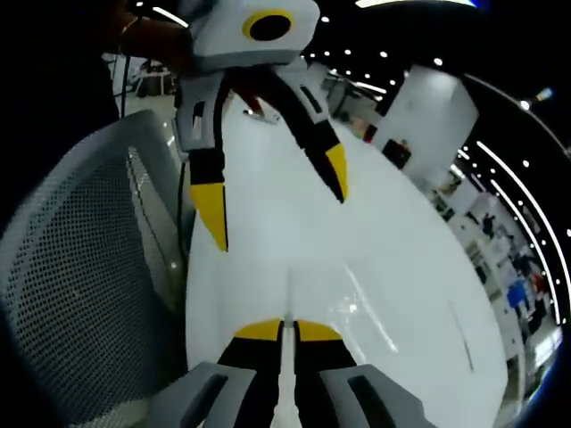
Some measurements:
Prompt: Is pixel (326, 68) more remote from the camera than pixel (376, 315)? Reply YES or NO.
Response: YES

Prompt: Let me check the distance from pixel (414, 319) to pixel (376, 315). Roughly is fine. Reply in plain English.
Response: The straight-line distance between pixel (414, 319) and pixel (376, 315) is 103mm.

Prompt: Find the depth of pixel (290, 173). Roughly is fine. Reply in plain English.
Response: Looking through the camera, pixel (290, 173) is about 446mm away.

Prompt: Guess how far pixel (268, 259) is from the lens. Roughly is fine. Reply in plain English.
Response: From the viewpoint of this photo, pixel (268, 259) is 251mm away.

